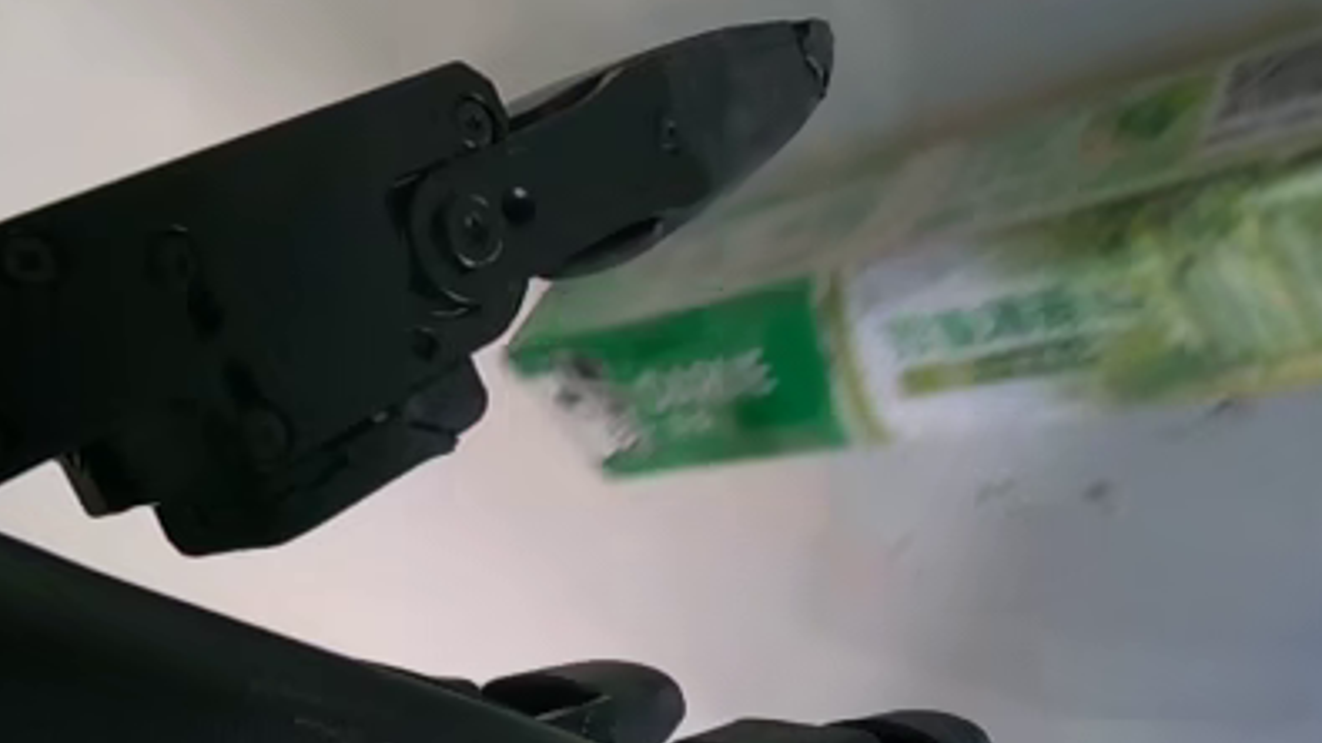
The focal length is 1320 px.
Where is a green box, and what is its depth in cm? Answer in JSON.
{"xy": [1229, 225], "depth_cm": 15.3}
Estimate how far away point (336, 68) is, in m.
0.26
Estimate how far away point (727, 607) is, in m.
0.29
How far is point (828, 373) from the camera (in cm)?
20.3
